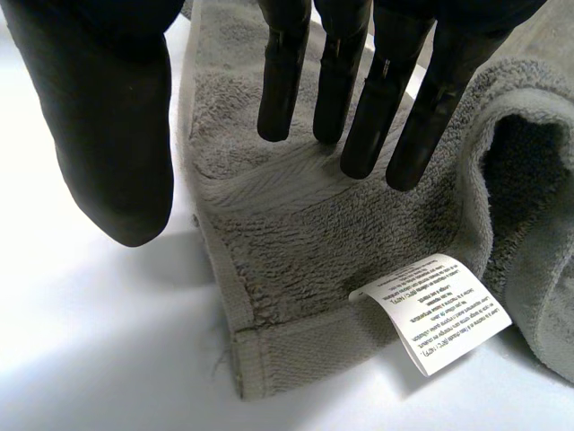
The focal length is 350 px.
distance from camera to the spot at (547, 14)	592 mm
